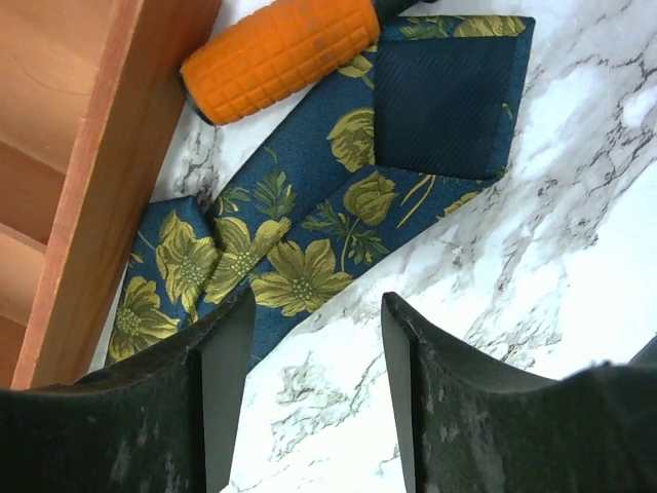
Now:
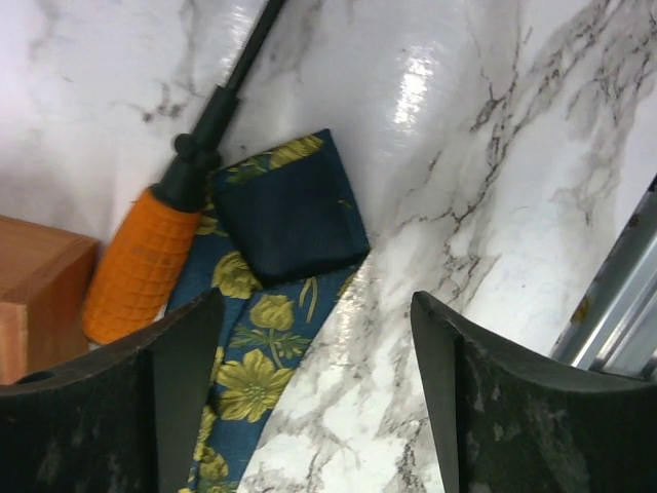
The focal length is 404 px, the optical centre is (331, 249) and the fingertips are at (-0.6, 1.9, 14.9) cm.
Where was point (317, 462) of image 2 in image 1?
[373, 371]
